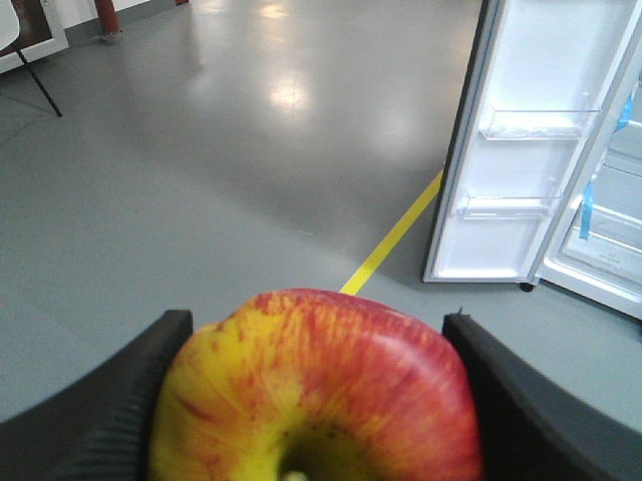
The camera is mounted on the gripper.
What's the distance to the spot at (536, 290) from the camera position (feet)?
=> 5.7ft.
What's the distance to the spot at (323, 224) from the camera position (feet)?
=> 6.5ft.
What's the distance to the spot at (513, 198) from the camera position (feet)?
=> 4.7ft.
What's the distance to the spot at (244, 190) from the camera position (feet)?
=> 7.0ft.
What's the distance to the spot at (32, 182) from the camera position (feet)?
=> 7.1ft.
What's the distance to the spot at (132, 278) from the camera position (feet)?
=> 5.8ft.
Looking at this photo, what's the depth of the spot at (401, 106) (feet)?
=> 8.9ft.
